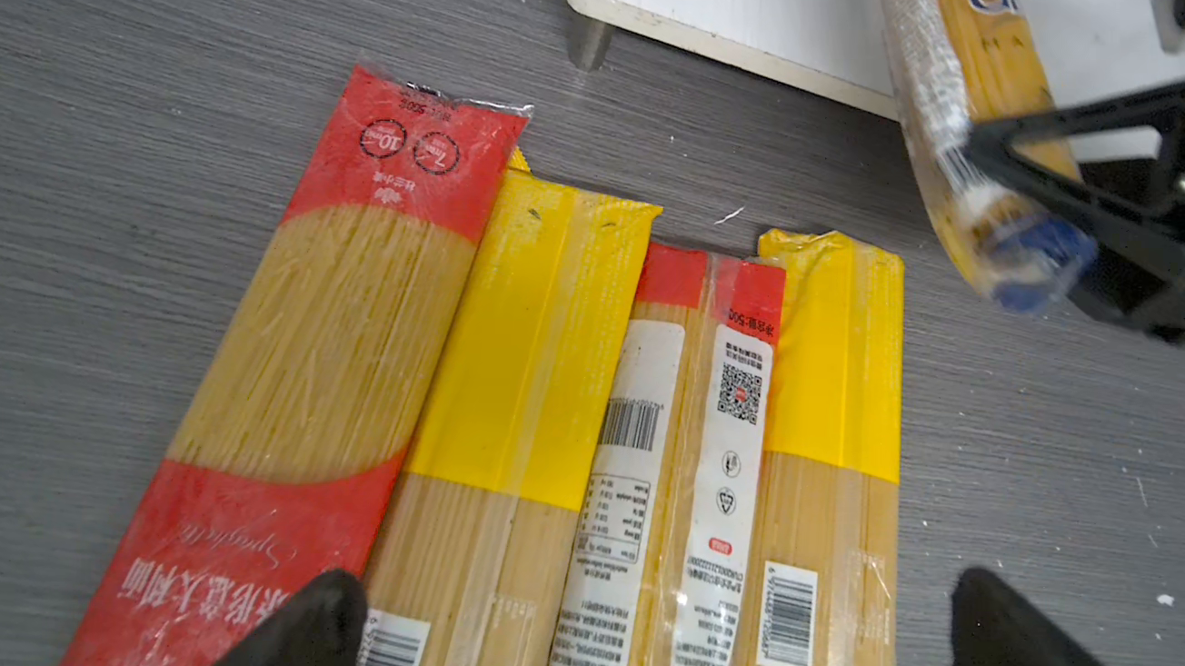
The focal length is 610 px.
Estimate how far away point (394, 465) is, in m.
0.240
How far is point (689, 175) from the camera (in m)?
0.367
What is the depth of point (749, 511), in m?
0.276
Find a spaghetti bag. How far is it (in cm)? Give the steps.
Pixel: (264, 501)
Endpoints: (180, 428), (378, 526)
Span in pixels = sqrt((378 - 180)^2 + (526 - 428)^2) = 221 px
Real span ≈ 8.0 cm
Distance = focal length * real span / span in pixels = 610 * 8.0 / 221 = 22.1 cm
